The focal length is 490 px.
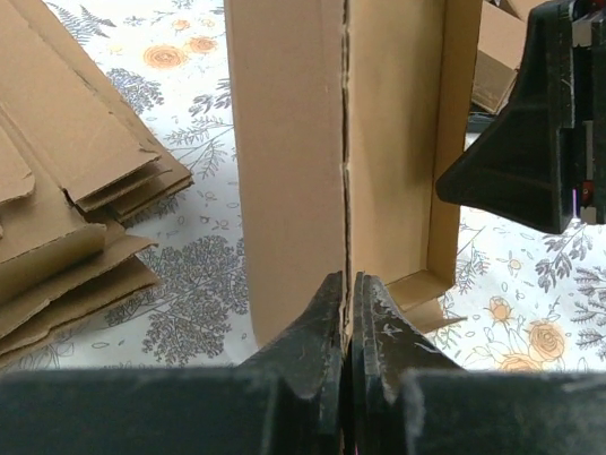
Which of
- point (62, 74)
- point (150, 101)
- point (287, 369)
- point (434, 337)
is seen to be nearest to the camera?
point (287, 369)

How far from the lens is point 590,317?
34.7cm

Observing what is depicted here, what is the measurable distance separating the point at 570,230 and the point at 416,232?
17.2 cm

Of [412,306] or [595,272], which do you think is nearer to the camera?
[412,306]

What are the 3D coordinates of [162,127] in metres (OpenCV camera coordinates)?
(-0.113, -0.082, 0.412)

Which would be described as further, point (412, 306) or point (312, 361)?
point (412, 306)

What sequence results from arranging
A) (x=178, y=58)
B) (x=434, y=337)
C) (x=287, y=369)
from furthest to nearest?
(x=178, y=58)
(x=434, y=337)
(x=287, y=369)

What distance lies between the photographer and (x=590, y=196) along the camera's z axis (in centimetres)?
20.3

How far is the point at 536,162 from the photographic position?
0.217m

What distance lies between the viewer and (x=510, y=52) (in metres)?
0.426

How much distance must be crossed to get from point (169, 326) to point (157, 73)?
9.83 inches

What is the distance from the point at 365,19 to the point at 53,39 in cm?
31.2

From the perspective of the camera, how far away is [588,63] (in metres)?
0.180

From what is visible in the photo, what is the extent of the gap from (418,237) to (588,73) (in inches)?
6.53

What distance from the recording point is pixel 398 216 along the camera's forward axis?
0.313m

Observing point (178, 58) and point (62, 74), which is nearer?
point (62, 74)

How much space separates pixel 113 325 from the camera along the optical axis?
1.004 ft

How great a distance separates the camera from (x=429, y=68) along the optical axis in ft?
0.933

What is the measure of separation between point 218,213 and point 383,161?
0.446 feet

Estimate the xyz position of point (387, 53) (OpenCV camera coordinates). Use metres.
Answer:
(0.046, -0.095, 0.262)

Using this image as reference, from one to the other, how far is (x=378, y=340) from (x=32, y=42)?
17.02 inches

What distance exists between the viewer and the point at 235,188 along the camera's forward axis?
1.254 ft

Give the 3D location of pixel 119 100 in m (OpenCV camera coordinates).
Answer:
(-0.144, -0.101, 0.404)
